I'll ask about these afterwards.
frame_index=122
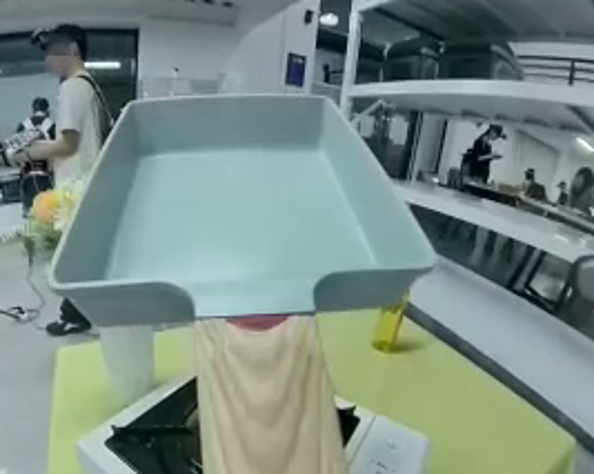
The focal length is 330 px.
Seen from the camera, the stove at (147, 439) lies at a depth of 0.29 m.
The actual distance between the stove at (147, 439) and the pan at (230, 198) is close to 0.27 m.
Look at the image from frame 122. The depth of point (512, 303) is 1.39 m.
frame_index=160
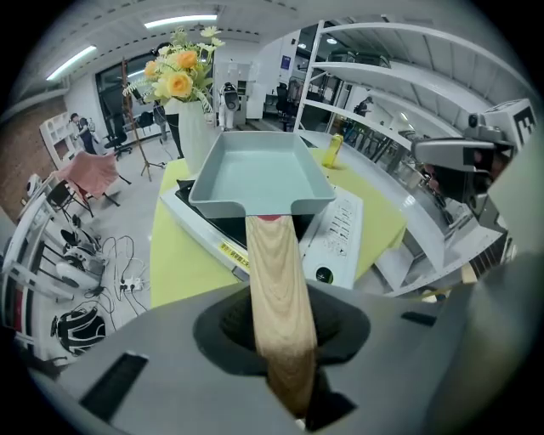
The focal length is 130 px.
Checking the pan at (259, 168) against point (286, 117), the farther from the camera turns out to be point (286, 117).
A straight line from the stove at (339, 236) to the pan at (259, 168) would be 0.16 m long.
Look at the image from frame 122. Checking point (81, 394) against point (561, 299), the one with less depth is point (81, 394).
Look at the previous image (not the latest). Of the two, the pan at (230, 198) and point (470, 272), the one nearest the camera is the pan at (230, 198).
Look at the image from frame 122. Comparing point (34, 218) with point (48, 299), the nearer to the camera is point (34, 218).
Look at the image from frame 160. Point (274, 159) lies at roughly 0.22 m from the camera.
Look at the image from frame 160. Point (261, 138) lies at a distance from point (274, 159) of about 0.05 m.
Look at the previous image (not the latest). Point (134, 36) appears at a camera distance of 3.94 m.
